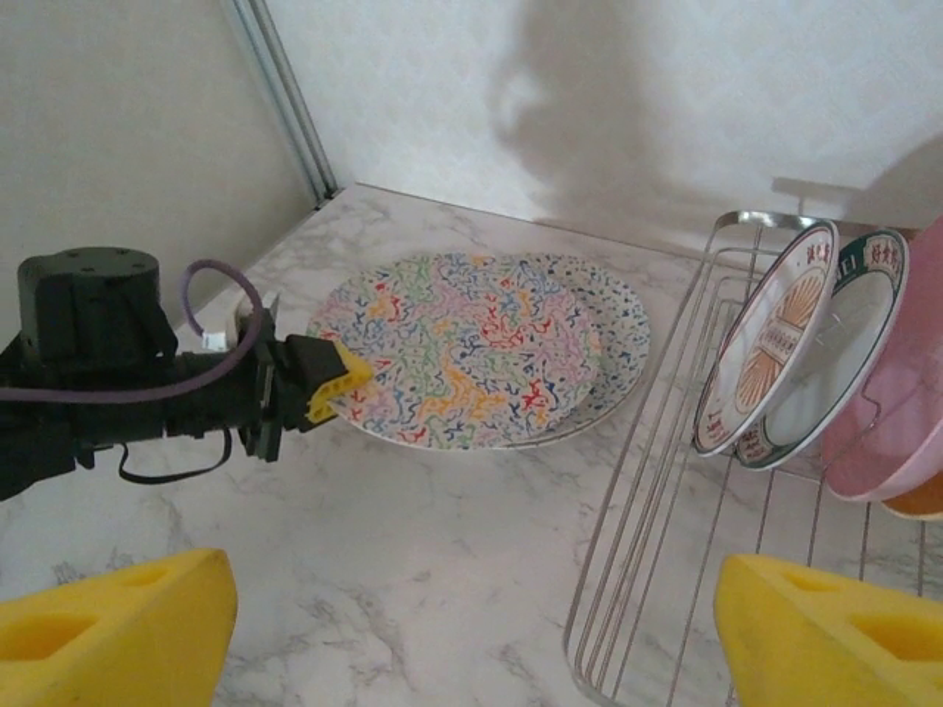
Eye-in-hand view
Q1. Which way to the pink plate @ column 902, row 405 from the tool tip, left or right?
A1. right

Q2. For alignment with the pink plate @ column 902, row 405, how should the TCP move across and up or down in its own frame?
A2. right 239 millimetres, down 87 millimetres

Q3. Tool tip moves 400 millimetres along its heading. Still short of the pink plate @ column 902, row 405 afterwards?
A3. no

